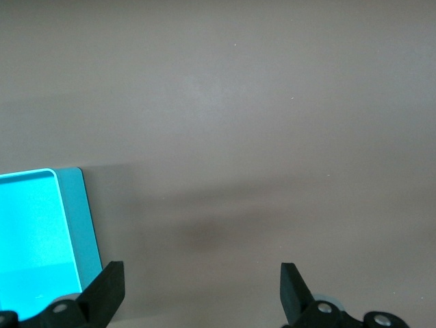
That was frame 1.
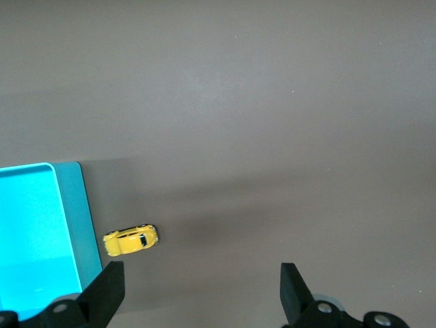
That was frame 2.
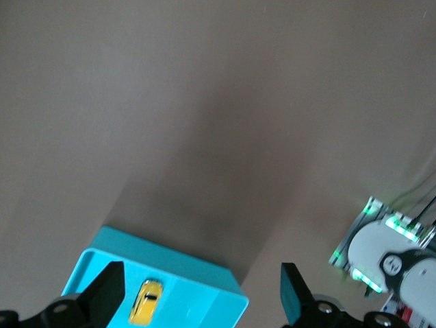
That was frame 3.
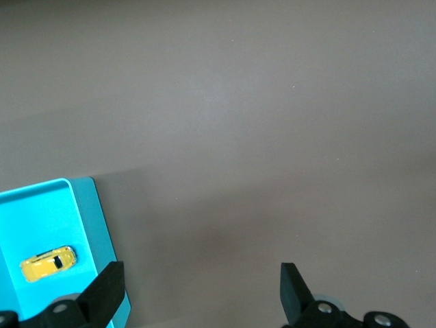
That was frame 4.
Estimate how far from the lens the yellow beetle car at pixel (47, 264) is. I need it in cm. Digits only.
51.9
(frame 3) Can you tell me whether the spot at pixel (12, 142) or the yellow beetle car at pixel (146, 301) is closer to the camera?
spot at pixel (12, 142)
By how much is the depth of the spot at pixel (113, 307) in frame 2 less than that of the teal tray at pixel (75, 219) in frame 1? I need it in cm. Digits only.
34.2
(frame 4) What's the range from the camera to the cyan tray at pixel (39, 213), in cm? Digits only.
54.5
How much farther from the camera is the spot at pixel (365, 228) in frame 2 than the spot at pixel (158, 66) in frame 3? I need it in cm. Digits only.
9.2
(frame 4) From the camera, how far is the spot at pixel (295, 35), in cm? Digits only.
52.1
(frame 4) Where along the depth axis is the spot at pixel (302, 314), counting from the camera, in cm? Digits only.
10.5
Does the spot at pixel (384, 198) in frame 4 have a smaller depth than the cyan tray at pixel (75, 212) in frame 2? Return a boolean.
False
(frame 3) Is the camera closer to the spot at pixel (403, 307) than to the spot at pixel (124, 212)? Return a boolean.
False
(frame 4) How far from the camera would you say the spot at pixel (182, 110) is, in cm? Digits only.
53.1
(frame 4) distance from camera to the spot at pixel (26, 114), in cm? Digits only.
52.7
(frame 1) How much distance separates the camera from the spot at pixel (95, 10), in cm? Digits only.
50.0
